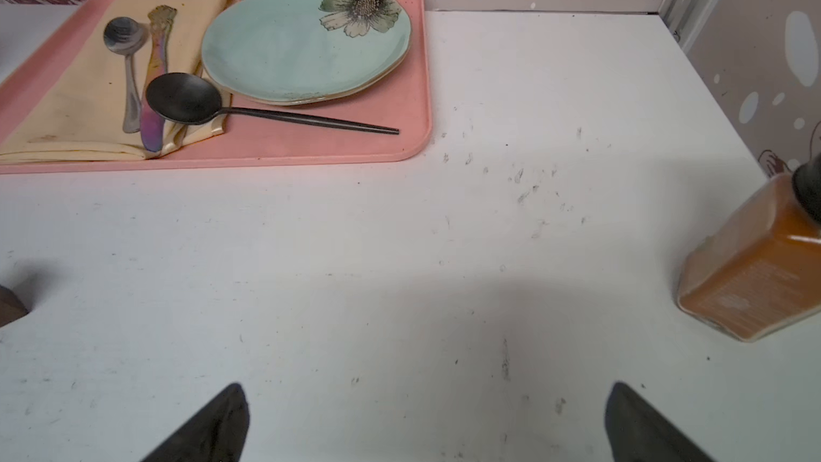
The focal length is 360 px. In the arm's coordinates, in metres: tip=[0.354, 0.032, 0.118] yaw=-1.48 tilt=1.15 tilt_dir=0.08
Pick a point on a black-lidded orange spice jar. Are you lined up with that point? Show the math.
Black-lidded orange spice jar: at (784, 246)
Where the gripper would land if it went straight down: (423, 453)
Gap right in the picture ≈ 0.158 m
Gap up in the picture ≈ 0.065 m
Picture right, in the arm's axes = (cos(yaw), sin(yaw)) = (cos(-1.48), sin(-1.48)) = (0.091, -0.996)
Picture up, in the arm's axes = (-sin(yaw), cos(yaw)) = (0.996, 0.091)
Move = gap right × picture right + gap up × picture up = 0.158 × (0.091, -0.996) + 0.065 × (0.996, 0.091) = (0.079, -0.151) m
Target = tip + move = (0.354, 0.032) + (0.079, -0.151) = (0.433, -0.119) m
Distance to move = √(0.079² + (-0.151)²) = 0.170 m
Lined up (within 0.02 m)? 0.170 ≥ 0.02, so no
